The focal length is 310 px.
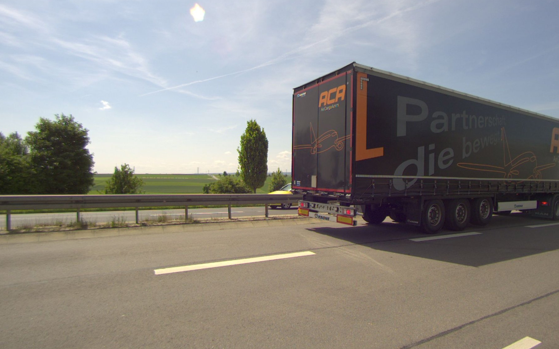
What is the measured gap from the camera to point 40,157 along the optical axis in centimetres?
3158

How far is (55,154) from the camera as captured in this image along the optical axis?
105ft

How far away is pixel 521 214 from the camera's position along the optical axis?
527 inches

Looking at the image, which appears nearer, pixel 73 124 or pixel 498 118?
pixel 498 118

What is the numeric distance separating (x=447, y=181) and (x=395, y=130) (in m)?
2.55

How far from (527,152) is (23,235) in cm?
1538

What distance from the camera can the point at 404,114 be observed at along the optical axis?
7.76 m

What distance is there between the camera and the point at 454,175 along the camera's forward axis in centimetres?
898

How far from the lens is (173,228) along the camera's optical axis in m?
7.82

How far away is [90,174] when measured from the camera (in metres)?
35.6

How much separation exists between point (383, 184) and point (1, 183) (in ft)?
115

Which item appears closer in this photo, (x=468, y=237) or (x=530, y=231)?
(x=468, y=237)

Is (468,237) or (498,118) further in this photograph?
(498,118)

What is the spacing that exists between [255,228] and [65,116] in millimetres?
35905

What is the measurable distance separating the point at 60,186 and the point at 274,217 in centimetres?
3214

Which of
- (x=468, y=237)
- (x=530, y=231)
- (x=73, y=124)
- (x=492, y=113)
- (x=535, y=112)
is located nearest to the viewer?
(x=468, y=237)

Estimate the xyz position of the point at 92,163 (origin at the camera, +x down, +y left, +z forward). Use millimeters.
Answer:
(-1216, 22022, 36046)

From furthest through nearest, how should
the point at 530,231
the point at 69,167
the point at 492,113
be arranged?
the point at 69,167 → the point at 492,113 → the point at 530,231

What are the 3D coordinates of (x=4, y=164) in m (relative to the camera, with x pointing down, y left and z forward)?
(-0.86, 25.28, 28.04)

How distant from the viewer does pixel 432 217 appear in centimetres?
866

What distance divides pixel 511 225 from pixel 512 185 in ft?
4.90

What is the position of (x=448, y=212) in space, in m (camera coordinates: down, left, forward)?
(1.09, -5.00, 9.03)

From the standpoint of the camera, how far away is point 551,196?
41.1 ft
